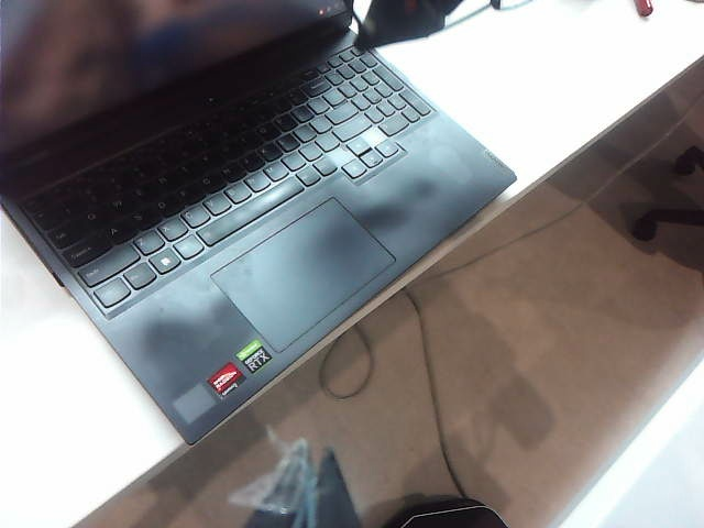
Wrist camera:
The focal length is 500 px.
the touchpad camera distance: 370 mm
the touchpad width: 74 mm
